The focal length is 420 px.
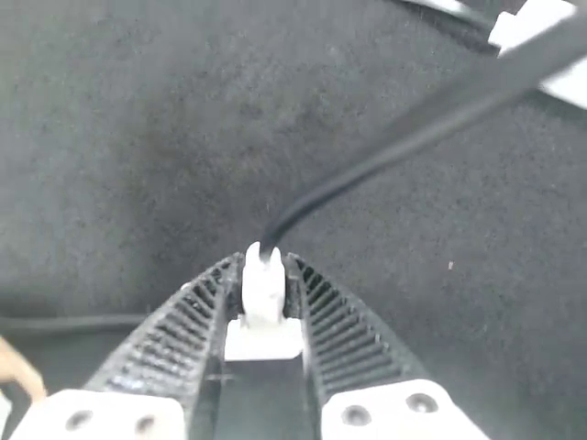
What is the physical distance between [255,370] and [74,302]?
0.087m

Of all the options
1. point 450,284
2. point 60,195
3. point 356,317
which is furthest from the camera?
point 60,195

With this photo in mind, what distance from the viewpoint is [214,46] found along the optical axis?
21.3cm

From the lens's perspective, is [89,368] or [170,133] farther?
[170,133]

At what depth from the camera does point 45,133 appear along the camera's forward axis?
0.689 ft

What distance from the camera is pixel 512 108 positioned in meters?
0.192

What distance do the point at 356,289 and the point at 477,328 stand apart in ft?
0.168

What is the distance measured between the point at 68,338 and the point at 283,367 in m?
0.096

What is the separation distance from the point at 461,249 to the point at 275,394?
10.0 centimetres

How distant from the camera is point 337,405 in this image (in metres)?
0.076

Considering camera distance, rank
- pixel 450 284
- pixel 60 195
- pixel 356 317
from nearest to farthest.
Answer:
pixel 356 317, pixel 450 284, pixel 60 195

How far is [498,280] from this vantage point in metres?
0.176

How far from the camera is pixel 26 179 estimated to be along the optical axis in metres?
0.205

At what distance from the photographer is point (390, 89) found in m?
0.200

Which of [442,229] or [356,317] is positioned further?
[442,229]

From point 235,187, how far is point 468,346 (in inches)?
4.77

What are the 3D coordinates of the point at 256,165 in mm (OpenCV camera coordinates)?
(-15, -23, 197)

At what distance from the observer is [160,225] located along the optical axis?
194mm

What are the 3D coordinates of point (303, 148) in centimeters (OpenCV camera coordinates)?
(0.7, -3.1, 19.6)

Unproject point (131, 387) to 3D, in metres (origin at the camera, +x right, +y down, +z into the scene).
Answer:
(-0.030, 0.033, 0.080)

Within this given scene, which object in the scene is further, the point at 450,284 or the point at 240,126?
the point at 240,126

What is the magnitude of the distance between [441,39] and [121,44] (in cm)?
16.2

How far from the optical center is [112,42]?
0.219 meters
